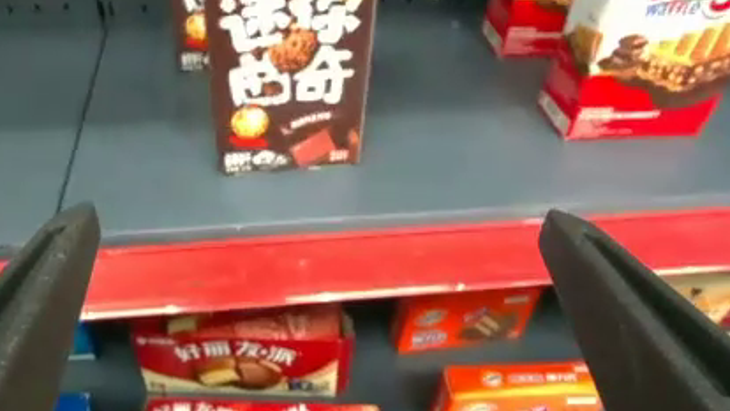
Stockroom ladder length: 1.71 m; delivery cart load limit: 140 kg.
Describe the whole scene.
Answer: The photo looks onto grey shelves with a red front edge, stocked with packaged snacks. A brown box with white Chinese characters stands on the upper shelf, with red and white boxes to its right, and red and orange boxes sit on the shelf below. Two dark gripper fingers reach in from the sides.
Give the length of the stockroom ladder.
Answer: 1.71 m
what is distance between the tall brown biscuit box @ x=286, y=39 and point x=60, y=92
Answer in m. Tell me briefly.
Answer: 0.216 m or so.
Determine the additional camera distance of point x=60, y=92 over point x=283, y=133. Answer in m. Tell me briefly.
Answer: 0.068 m.
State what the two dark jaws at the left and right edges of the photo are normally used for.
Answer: They are normally used to grip and pick up objects.
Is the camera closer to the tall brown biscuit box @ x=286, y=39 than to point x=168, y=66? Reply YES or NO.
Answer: YES
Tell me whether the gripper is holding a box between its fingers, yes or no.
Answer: No, it isn't holding one.
